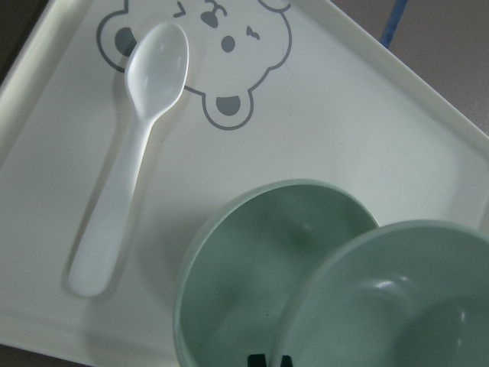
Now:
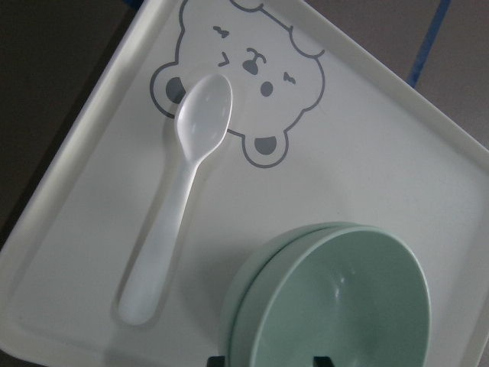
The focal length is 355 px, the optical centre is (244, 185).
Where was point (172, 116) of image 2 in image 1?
[122, 70]
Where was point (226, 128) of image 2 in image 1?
[183, 84]
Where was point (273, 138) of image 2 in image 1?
[237, 97]
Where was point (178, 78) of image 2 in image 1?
[128, 28]
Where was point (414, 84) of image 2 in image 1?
[388, 44]
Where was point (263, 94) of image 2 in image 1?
[224, 49]
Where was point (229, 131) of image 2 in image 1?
[187, 88]
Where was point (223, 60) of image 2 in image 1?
[179, 10]
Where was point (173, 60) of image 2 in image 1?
[122, 7]
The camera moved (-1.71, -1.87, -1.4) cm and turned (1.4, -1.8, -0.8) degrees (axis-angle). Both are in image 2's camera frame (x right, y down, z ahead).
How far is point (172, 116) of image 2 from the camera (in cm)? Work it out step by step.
Same point in image 1: (122, 70)
Lens distortion: small
With the camera's turn undone = (122, 70) rotated by (-1.4, 1.8, 0.8) degrees = (137, 79)
Parallax in y = 79 - 116 = -37 px
Pixels from centre = 79 - 185 = -106 px
Depth = (focal length * move down - pixels from centre * move ahead) / parallax = (355 * (-1.87) - (-106) * (-1.4)) / (-37) = (-663.85 - 148.4) / (-37) = -812.25 / (-37) = 22.0 cm
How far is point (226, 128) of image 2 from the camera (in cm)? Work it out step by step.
Same point in image 1: (183, 84)
Lens distortion: small
With the camera's turn undone = (183, 84) rotated by (-1.4, 1.8, 0.8) degrees = (196, 93)
Parallax in y = 93 - 128 = -35 px
Pixels from centre = 93 - 185 = -92 px
Depth = (focal length * move down - pixels from centre * move ahead) / parallax = (355 * (-1.87) - (-92) * (-1.4)) / (-35) = (-663.85 - 128.8) / (-35) = -792.65 / (-35) = 22.6 cm
